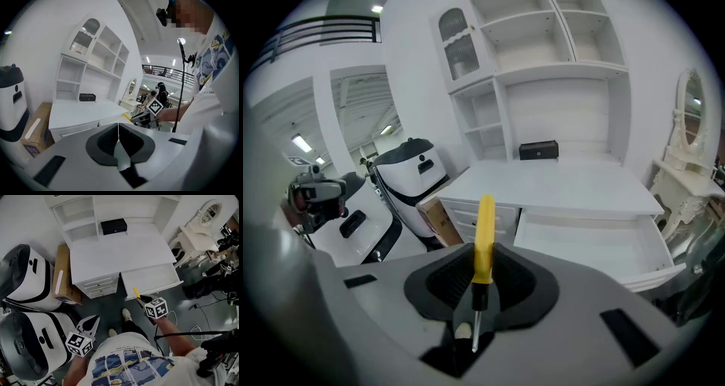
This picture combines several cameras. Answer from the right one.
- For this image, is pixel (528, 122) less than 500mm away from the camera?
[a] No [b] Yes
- a
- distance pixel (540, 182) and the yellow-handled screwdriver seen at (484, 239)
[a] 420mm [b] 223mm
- a
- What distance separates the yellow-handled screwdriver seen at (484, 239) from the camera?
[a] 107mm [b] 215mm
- a
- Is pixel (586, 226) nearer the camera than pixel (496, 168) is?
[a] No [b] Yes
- b
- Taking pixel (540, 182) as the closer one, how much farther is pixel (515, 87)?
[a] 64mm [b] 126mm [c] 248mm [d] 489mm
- b
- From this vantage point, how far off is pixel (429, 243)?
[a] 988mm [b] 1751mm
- a
